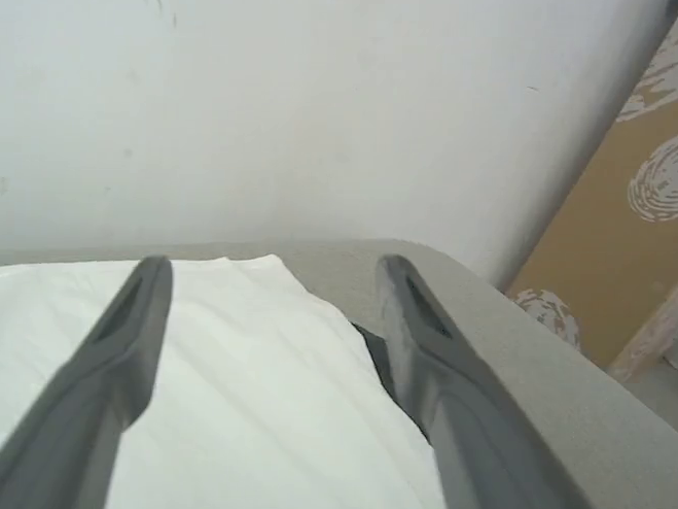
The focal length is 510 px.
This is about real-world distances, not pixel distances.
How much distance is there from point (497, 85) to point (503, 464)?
0.859 m

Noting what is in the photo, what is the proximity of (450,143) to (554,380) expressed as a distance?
449 mm

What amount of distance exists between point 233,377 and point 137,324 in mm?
285

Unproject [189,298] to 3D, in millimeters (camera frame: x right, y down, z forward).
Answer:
(-124, 36, 417)

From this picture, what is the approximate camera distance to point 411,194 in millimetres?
873

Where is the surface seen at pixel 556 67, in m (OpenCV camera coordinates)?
(0.382, -0.330, 0.895)

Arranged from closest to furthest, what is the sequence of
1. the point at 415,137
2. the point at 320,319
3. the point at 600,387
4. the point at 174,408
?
the point at 174,408 → the point at 320,319 → the point at 600,387 → the point at 415,137

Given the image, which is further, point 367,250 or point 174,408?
point 367,250

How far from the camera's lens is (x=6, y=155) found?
474 mm

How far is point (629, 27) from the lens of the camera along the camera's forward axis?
94.7cm

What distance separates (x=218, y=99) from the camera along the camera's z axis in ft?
1.874

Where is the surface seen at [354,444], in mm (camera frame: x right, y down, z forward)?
(9, 122, 345)

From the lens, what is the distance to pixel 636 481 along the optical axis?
0.444 metres

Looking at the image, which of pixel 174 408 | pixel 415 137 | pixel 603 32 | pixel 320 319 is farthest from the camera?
pixel 603 32

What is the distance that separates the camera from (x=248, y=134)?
0.622 m

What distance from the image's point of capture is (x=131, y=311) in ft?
0.280

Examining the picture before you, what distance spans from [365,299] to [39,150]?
1.211ft

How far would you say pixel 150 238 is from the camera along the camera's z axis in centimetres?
62.7

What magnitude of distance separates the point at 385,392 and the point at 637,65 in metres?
0.986

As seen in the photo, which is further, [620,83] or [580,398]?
[620,83]

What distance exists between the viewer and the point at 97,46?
46.3 cm

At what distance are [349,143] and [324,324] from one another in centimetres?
35.5

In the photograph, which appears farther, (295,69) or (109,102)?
(295,69)
